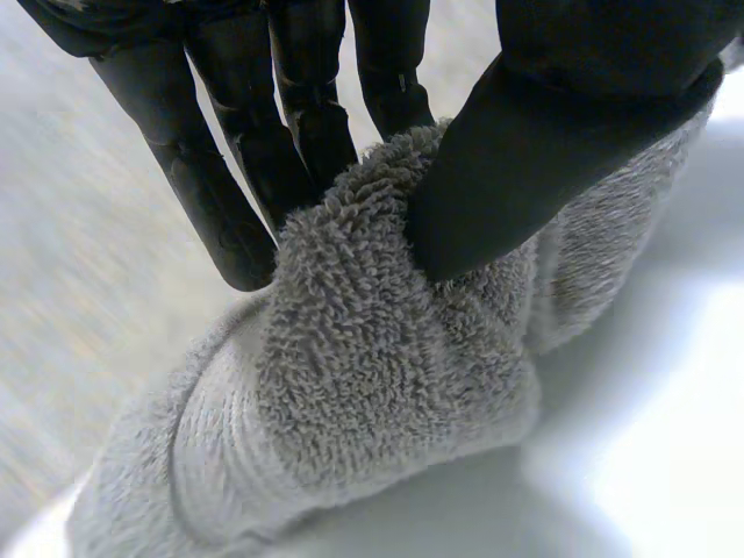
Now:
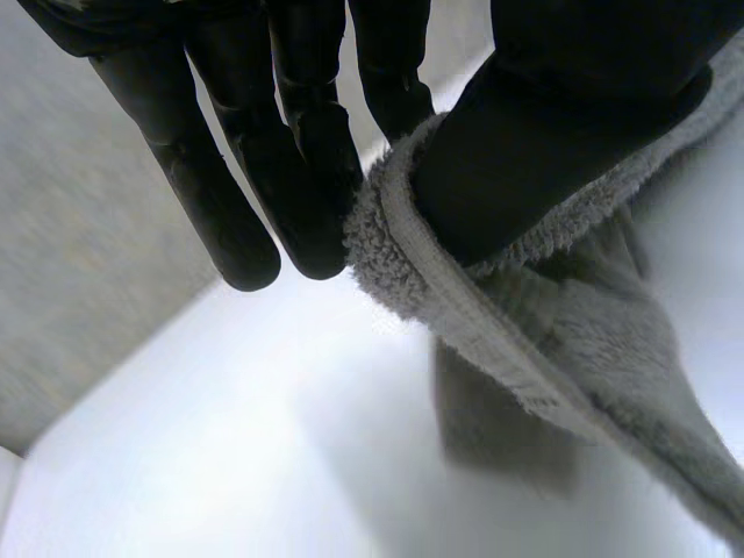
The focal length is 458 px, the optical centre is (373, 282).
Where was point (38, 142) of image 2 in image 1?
[52, 226]
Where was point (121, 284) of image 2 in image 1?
[119, 369]
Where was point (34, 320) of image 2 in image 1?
[24, 406]
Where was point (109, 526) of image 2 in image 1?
out of view
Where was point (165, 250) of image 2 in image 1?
[168, 335]
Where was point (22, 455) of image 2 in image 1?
out of view
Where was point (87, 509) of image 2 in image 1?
out of view
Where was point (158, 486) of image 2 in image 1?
out of view
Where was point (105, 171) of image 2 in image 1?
[114, 254]
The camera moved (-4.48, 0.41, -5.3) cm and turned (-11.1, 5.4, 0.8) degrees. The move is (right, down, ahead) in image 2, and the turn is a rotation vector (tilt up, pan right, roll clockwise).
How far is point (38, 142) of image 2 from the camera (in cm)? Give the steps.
Match in image 1: (52, 226)
Lens distortion: small
With the camera's turn undone = (52, 226) rotated by (11.1, -5.4, -0.8) degrees = (-36, 130)
Shift in x = -36 - 38 = -74 px
Pixels from centre = -36 - 373 = -409 px
Depth = (focal length × move right - pixels from centre × move ahead) / shift = (458 × (-4.48) - (-409) × (-5.3)) / (-74) = (-2051.84 - 2167.7) / (-74) = -4219.54 / (-74) = 57.0 cm
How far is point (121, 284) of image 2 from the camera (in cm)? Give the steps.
Match in image 1: (119, 369)
Lens distortion: small
With the camera's turn undone = (119, 369) rotated by (11.1, -5.4, -0.8) degrees = (66, 286)
Shift in x = 66 - 121 = -55 px
Pixels from centre = 66 - 373 = -307 px
Depth = (focal length × move right - pixels from centre × move ahead) / shift = (458 × (-4.48) - (-307) × (-5.3)) / (-55) = (-2051.84 - 1627.1) / (-55) = -3678.94 / (-55) = 66.9 cm
